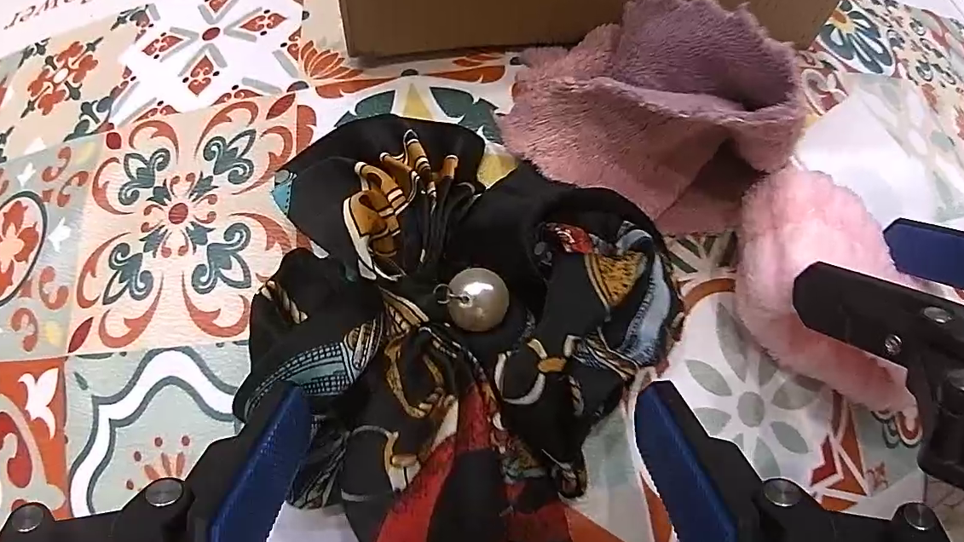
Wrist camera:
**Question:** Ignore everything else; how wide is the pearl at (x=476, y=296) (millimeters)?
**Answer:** 16 millimeters

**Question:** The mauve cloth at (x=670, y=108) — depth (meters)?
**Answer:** The mauve cloth at (x=670, y=108) sits about 0.122 meters away.

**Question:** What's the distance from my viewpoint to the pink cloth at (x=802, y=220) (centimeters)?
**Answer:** Depth: 13.3 centimeters.

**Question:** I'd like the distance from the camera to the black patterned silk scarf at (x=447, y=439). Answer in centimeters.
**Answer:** The black patterned silk scarf at (x=447, y=439) sits about 10.1 centimeters away.

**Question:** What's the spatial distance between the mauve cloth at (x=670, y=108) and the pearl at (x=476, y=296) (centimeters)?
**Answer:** The distance is about 6.8 centimeters.

